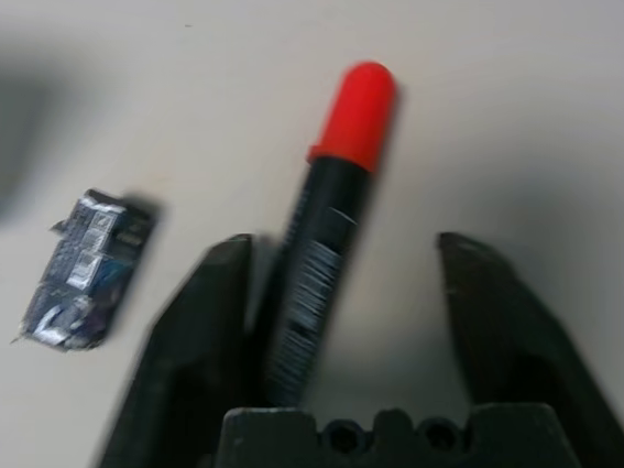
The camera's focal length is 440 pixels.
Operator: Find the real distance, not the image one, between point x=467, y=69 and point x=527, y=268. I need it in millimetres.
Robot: 63 mm
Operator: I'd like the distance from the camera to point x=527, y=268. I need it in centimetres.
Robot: 11.8 cm
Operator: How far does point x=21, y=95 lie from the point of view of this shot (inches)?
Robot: 5.9 in
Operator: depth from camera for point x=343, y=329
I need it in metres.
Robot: 0.121 m
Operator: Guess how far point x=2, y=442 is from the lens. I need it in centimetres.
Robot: 12.5 cm
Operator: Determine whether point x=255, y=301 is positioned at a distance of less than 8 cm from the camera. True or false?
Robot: false
